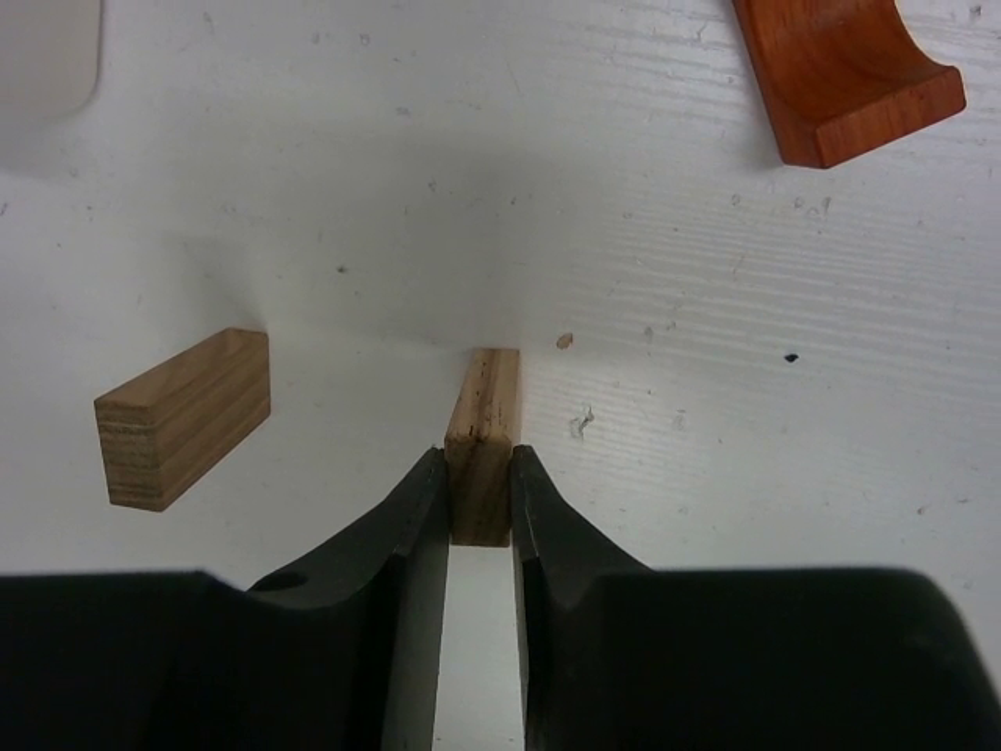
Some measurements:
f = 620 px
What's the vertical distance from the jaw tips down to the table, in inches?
1.9 inches

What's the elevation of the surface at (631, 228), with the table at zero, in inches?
0.0 inches

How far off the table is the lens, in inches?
7.0 inches

